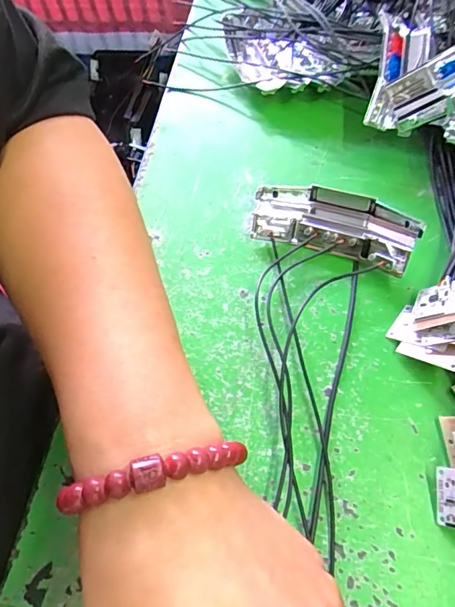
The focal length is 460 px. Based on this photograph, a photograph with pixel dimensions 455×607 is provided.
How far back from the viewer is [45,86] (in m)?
0.21

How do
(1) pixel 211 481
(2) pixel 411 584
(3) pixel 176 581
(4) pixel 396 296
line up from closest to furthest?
(3) pixel 176 581 < (1) pixel 211 481 < (2) pixel 411 584 < (4) pixel 396 296

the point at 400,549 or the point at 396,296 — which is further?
the point at 396,296

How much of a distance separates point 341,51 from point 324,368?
250mm

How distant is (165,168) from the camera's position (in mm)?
347

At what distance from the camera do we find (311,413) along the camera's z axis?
23.8 centimetres

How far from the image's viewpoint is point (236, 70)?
38.2cm

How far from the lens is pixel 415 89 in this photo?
297 mm

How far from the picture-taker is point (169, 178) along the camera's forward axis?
34.1cm

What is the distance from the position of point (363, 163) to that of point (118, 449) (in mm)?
273

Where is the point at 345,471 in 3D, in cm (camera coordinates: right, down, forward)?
(5.7, 8.1, 22.2)

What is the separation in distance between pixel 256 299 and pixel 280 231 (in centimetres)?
4.8

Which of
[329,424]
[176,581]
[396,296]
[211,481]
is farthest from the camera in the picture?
[396,296]

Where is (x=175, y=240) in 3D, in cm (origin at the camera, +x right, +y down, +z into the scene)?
(-3.4, -4.1, 30.4)

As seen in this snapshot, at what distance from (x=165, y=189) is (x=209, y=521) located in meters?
0.25

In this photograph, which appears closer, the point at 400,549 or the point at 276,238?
the point at 400,549

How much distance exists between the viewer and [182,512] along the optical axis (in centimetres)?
13.9

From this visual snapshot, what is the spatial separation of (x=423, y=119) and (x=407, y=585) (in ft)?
0.86

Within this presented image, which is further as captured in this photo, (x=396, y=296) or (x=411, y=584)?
(x=396, y=296)

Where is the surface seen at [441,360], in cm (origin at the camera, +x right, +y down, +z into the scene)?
(10.9, 2.9, 23.4)

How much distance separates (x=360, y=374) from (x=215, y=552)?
13.9 cm

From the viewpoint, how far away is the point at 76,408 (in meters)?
0.15

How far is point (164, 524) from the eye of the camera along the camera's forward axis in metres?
0.14
